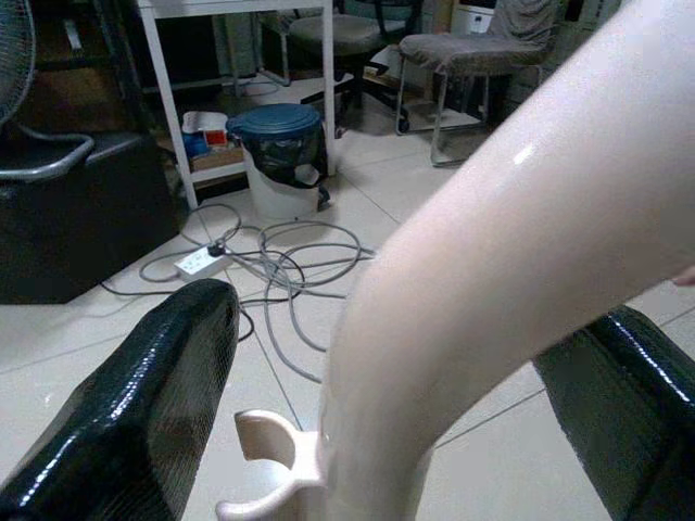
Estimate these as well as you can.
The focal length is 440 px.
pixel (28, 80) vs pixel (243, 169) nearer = pixel (28, 80)
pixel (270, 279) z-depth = 115.7 cm
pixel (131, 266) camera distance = 122.4 cm
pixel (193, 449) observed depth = 7.7 cm
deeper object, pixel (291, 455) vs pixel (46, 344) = pixel (46, 344)
